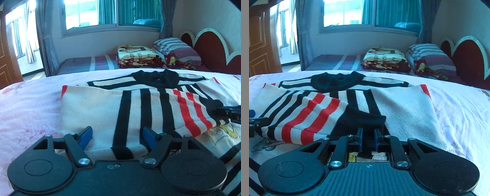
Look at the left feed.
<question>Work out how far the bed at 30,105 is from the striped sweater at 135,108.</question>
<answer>About 24.8 cm.</answer>
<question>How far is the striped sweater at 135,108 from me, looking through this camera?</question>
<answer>It's roughly 19.6 cm from the lens.</answer>
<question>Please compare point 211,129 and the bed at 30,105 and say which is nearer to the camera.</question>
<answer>Looks like point 211,129.</answer>
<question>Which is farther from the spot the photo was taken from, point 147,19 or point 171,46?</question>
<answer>Point 147,19, it's more distant.</answer>
